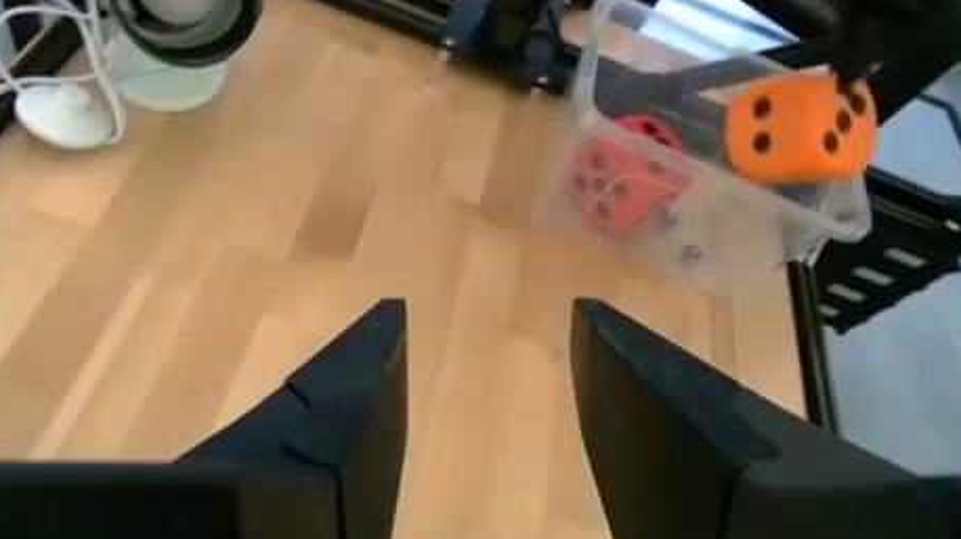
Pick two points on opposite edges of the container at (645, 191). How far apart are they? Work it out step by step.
Actual size ≈ 25.9 cm
Opposite edges: (570, 104), (868, 229)
Size in the image = √((868 − 570)² + (229 − 104)²) = 323 px
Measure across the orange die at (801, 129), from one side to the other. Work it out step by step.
Actual size ≈ 8.5 cm
Opposite edges: (801, 74), (801, 181)
Size in the image = 181 − 74 = 107 px
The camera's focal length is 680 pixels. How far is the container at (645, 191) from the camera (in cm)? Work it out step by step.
Depth = focal length × actual size ÷ size in the image = 680 × 25.9 ÷ 323 = 54.5 cm
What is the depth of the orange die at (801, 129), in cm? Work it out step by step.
Depth = focal length × actual size ÷ size in the image = 680 × 8.5 ÷ 107 = 54.0 cm
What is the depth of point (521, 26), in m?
0.72
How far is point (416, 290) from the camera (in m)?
0.56
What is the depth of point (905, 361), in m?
2.00
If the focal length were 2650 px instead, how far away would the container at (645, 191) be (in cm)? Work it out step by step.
Depth = focal length × actual size ÷ size in the image = 2650 × 25.9 ÷ 323 = 212.5 cm
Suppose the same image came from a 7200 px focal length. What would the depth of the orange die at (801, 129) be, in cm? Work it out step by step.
Depth = focal length × actual size ÷ size in the image = 7200 × 8.5 ÷ 107 = 572.0 cm
